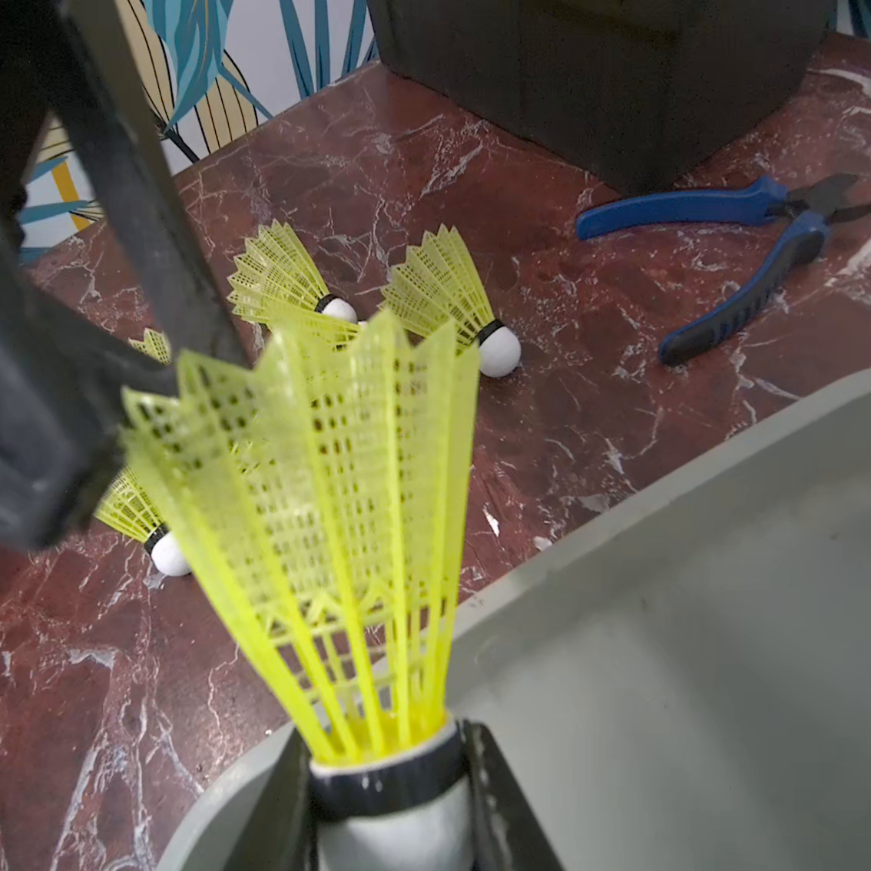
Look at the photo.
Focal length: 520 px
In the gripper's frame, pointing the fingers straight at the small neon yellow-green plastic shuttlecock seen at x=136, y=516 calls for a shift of 14 cm to the left and 6 cm down.
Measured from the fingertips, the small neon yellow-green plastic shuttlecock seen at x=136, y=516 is 23 cm away.
